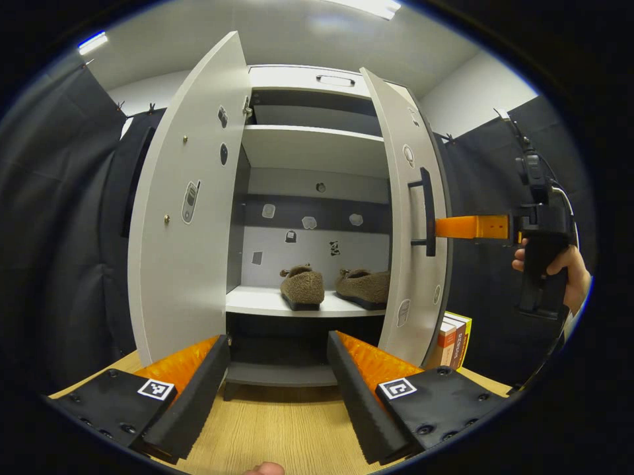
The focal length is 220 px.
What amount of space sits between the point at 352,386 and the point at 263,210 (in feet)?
2.163

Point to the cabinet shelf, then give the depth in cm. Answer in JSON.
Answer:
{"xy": [259, 303], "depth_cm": 43.5}

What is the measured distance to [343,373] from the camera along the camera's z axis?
9.9 centimetres

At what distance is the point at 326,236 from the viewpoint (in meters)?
0.710

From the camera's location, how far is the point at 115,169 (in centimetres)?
64.5

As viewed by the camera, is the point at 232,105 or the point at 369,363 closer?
the point at 369,363

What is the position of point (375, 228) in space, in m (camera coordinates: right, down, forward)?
(0.212, -0.036, 0.742)

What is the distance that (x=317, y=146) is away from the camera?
554 millimetres

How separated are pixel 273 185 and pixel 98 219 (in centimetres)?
84.7

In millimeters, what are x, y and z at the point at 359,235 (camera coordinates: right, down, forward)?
(150, -9, 730)

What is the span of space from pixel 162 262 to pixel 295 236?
54.5 cm

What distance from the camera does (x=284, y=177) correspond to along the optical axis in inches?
27.59

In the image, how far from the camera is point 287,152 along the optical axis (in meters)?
0.594

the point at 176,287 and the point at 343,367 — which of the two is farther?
the point at 176,287

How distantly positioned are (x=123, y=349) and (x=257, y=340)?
2.652ft

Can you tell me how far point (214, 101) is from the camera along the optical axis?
22.5 cm

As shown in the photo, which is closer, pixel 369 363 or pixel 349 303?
pixel 369 363

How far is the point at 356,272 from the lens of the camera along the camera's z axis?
50.1 centimetres
